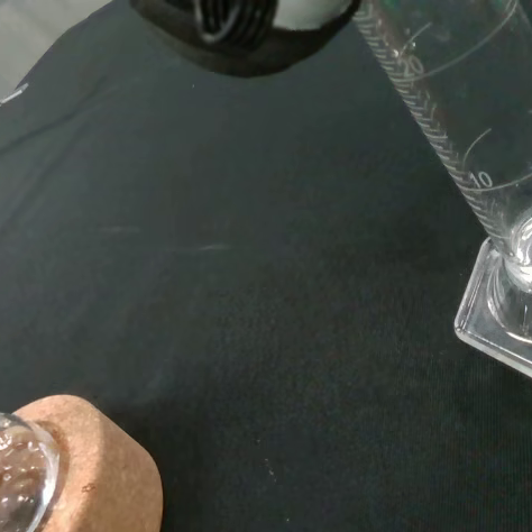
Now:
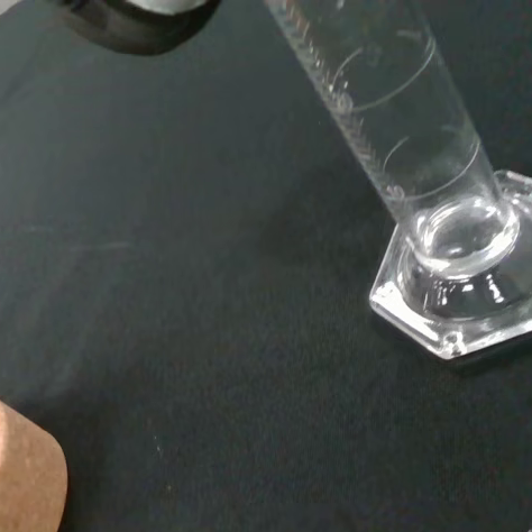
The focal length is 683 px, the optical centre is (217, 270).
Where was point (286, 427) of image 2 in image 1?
[436, 459]
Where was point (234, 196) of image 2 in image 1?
[349, 197]
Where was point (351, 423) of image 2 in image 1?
[524, 460]
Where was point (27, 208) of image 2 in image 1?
[111, 207]
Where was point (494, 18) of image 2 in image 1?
out of view
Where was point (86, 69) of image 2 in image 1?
[173, 71]
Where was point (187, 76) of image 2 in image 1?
[287, 75]
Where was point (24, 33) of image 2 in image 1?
[105, 39]
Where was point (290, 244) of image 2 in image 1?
[423, 249]
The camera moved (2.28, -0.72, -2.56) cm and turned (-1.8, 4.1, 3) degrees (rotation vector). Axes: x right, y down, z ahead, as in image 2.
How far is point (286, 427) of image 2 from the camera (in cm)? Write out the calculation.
Same point in image 1: (436, 459)
Lens distortion: small
With the camera's turn undone = (436, 459) rotated by (1.8, -4.1, -3) degrees = (390, 422)
Disparity in x = 390 - 286 = 104 px
Pixels from centre = 390 - 217 = 173 px
Depth = (focal length × move right - pixels from centre × move ahead) / disparity = (683 × 2.28 - 173 × (-2.56)) / 104 = (1557.24 - (-442.88)) / 104 = 2000.12 / 104 = 19.2 cm
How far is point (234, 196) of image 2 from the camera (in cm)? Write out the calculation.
Same point in image 1: (349, 197)
Lens distortion: small
With the camera's turn undone = (349, 197) rotated by (1.8, -4.1, -3) degrees = (295, 171)
Disparity in x = 295 - 234 = 61 px
Pixels from centre = 295 - 217 = 78 px
Depth = (focal length × move right - pixels from centre × move ahead) / disparity = (683 × 2.28 - 78 × (-2.56)) / 61 = (1557.24 - (-199.68)) / 61 = 1756.92 / 61 = 28.8 cm
